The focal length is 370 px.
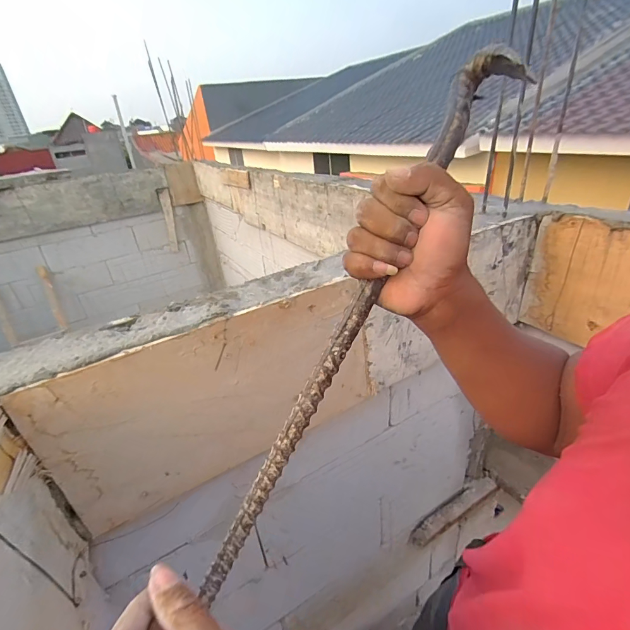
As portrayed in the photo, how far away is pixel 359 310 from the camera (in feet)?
0.908

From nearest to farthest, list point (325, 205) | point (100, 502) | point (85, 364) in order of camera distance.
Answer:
point (85, 364)
point (100, 502)
point (325, 205)

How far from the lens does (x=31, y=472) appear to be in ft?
1.304

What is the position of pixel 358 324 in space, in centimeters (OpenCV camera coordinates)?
(3.3, 0.7, 27.9)

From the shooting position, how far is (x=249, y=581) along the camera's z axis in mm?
731

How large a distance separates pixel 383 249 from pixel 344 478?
2.177 ft

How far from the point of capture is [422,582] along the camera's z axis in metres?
1.265

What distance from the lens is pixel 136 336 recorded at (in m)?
0.459

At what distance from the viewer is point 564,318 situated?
74.6 centimetres

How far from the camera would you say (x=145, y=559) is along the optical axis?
57.0 cm

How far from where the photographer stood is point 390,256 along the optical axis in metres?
0.258

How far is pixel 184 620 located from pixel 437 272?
0.856ft

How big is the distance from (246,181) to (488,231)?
1755 millimetres

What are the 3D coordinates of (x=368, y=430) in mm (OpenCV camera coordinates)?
(109, 237, 750)

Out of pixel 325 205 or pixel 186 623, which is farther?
pixel 325 205

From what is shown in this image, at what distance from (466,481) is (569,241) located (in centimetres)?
77.2

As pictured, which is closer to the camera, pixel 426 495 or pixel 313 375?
pixel 313 375

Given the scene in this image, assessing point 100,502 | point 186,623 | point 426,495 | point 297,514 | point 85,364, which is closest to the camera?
point 186,623

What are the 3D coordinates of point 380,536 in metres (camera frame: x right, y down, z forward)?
(0.177, 0.593, 0.977)

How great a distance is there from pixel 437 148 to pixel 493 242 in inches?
19.81

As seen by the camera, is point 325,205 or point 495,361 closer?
point 495,361

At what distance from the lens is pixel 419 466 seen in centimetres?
88.9

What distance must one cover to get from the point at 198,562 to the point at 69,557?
25.4 centimetres
